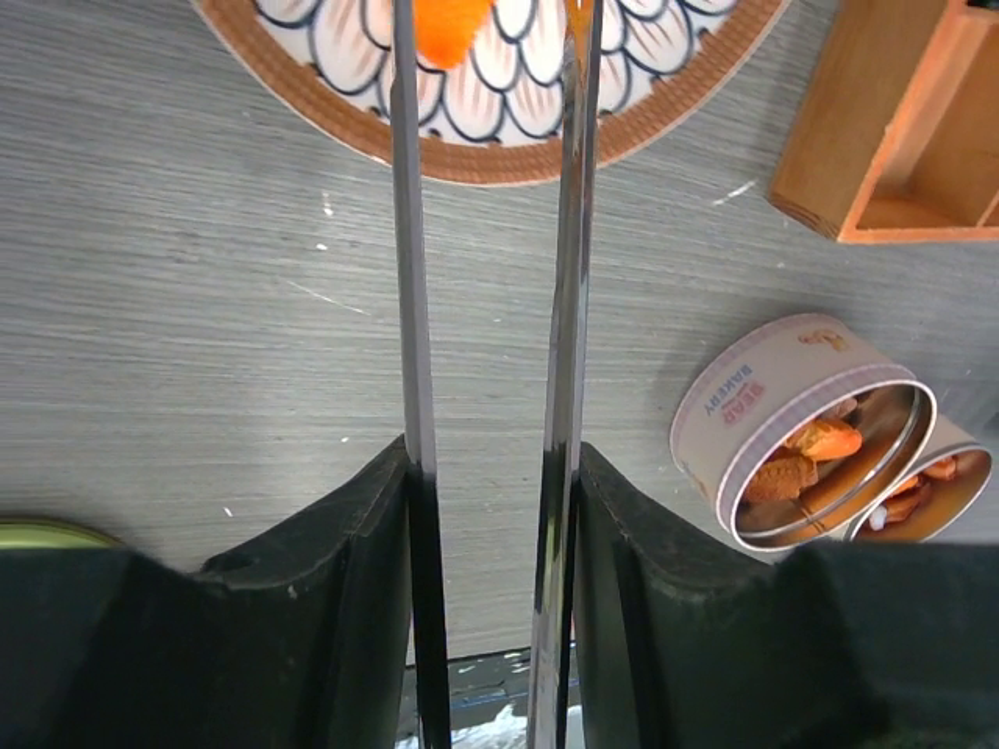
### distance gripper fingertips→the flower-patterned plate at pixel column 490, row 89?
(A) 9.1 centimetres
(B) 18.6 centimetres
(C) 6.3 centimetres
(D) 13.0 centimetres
D

